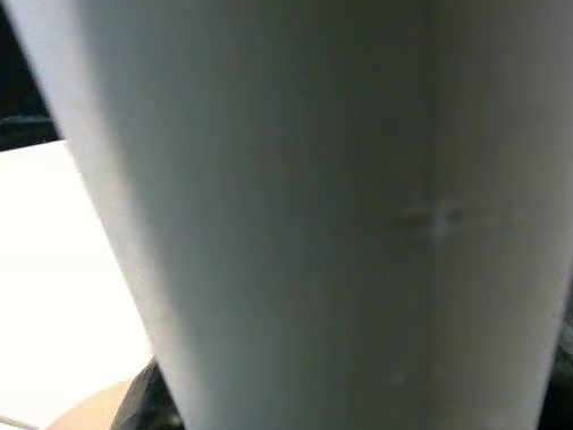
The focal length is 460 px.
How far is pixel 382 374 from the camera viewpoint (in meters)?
0.054

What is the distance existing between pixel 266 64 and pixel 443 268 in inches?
1.11

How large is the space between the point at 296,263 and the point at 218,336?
0.015 metres

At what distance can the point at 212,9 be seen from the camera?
40 mm

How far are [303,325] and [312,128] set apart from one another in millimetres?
22

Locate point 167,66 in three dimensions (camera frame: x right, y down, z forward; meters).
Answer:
(-0.011, -0.014, 0.043)

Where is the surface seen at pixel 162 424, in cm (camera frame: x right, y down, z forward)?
(-1.7, 2.9, 6.2)

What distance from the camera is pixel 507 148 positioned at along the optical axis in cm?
4.8

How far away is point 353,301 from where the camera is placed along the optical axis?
49mm

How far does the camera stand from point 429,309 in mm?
51

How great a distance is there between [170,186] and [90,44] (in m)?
0.016

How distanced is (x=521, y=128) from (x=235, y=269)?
0.112 ft

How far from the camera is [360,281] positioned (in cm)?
4.8

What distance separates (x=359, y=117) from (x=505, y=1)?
0.017 metres

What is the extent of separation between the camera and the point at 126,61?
0.045m

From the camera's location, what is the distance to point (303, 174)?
44 millimetres

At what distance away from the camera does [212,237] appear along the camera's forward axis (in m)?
0.049

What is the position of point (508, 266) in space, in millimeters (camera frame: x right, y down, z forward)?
(27, 6, 54)
